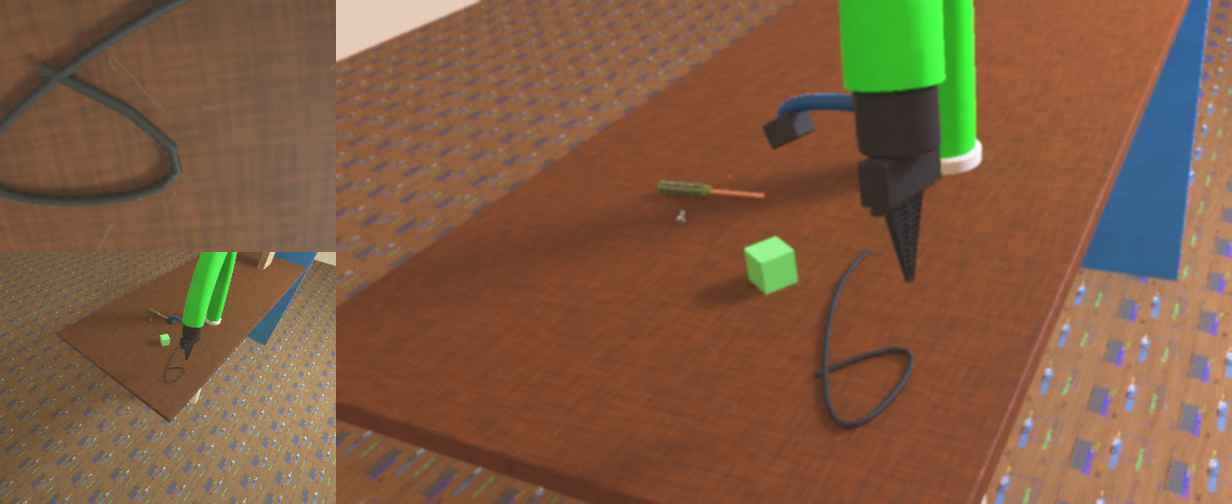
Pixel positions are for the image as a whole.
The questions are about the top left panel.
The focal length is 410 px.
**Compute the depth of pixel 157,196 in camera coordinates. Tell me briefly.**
Pixel 157,196 sits 23.1 centimetres from the camera.

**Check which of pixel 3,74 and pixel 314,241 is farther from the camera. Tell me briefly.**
Between pixel 3,74 and pixel 314,241, the more distant from the lens is pixel 314,241.

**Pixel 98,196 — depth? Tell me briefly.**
Looking through the camera, pixel 98,196 is about 22.6 centimetres away.

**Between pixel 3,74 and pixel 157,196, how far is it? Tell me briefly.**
The 3D distance between pixel 157,196 and pixel 3,74 comes to 10.9 centimetres.

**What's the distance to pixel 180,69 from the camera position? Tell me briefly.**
The distance from the camera to pixel 180,69 is 20.8 centimetres.

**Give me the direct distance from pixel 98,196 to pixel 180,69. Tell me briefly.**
From pixel 98,196 to pixel 180,69 it is 8.4 centimetres.

